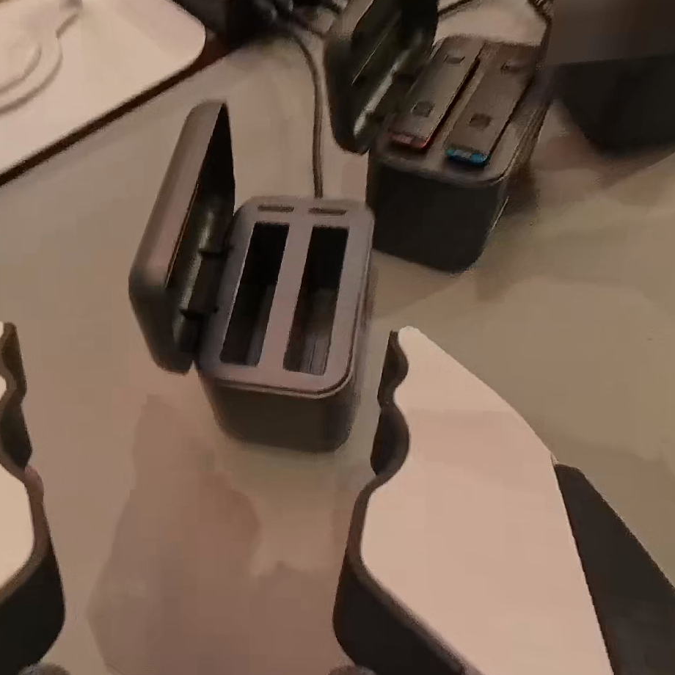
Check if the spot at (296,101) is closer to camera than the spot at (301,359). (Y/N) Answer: N
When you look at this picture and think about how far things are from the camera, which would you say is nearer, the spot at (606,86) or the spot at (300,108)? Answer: The spot at (606,86)
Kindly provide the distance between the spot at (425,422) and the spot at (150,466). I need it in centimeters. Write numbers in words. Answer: Fourteen centimetres
